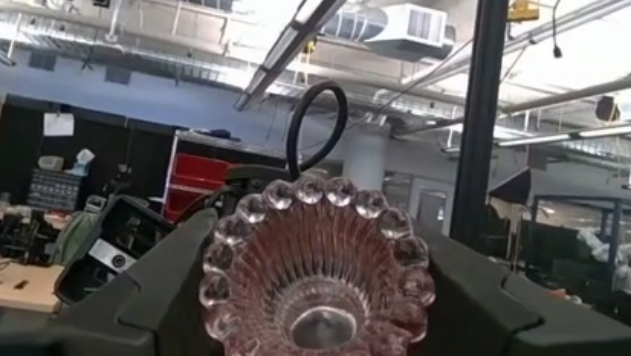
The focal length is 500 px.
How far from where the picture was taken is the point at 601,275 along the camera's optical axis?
5051mm

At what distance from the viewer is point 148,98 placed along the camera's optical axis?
15.659 feet

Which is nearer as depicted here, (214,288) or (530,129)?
(214,288)

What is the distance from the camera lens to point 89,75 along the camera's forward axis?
4636 mm

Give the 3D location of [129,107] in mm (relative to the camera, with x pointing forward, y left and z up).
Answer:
(4700, 1855, 697)

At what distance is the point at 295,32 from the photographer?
10.179 ft

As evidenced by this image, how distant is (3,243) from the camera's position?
1979 millimetres

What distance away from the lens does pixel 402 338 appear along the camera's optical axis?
0.09 meters

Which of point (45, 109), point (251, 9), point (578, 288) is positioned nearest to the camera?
point (251, 9)

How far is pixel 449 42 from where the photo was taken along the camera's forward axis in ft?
12.50

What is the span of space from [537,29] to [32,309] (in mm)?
3566

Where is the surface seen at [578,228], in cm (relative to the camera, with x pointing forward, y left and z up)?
(512.3, -252.4, -47.9)

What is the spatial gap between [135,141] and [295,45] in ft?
6.49

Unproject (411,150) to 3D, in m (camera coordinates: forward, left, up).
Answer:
(5.291, -0.982, 0.294)

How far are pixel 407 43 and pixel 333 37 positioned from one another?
55.4 cm

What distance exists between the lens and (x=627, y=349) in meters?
0.05

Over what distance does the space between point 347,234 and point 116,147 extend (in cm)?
467.9

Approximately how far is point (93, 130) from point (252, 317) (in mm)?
4768

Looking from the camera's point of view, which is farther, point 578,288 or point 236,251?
point 578,288

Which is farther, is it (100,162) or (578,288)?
(578,288)

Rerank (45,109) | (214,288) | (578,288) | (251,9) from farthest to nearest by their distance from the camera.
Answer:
(578,288)
(45,109)
(251,9)
(214,288)

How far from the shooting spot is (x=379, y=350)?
8.9 cm

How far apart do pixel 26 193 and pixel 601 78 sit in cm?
490.7
